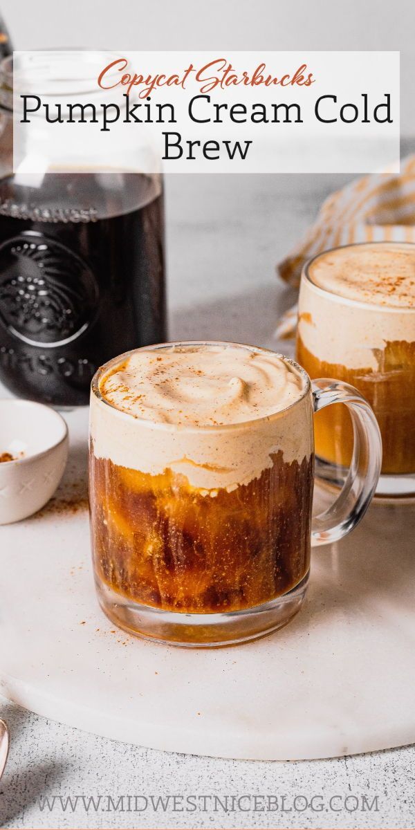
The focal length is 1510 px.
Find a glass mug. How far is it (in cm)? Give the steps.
Pixel: (207, 526)
Edge pixels: (97, 591), (369, 407)
Size in the image = sqrt((369 - 97)^2 + (591 - 407)^2) = 328 px
Physical size: about 11.8 cm
Depth = focal length * physical size / size in the image = 1510 * 11.8 / 328 = 54.3 cm
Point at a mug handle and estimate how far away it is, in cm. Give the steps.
Pixel: (357, 467)
Edge pixels: (344, 535), (353, 386)
Size in the image = sqrt((353 - 344)^2 + (535 - 386)^2) = 149 px
Physical size: about 5.9 cm
Depth = focal length * physical size / size in the image = 1510 * 5.9 / 149 = 59.8 cm
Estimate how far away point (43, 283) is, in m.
0.729
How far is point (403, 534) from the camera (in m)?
0.635
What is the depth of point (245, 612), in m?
0.552
